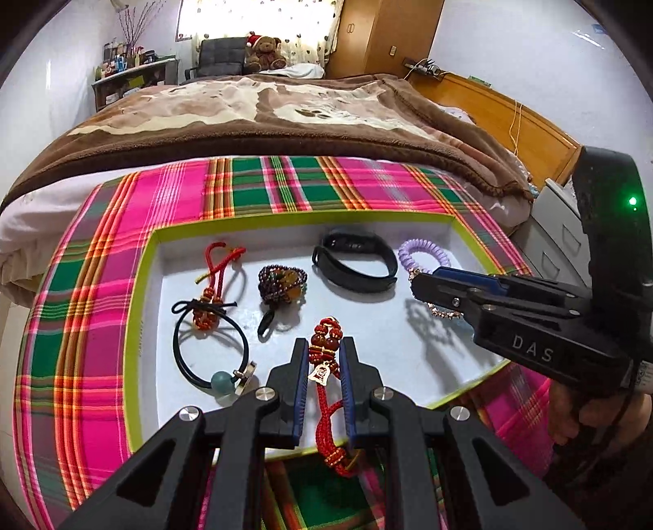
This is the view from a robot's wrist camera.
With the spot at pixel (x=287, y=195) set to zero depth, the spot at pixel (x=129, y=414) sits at -0.17 meters.
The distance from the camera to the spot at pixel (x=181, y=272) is 0.17 meters.
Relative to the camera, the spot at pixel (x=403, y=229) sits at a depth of 0.22 meters.
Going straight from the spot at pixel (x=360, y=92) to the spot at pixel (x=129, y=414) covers 1.66 meters.
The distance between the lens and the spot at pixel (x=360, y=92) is 1.19 meters.
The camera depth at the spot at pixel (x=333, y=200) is 0.26 meters.
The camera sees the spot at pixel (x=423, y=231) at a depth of 0.23 meters.
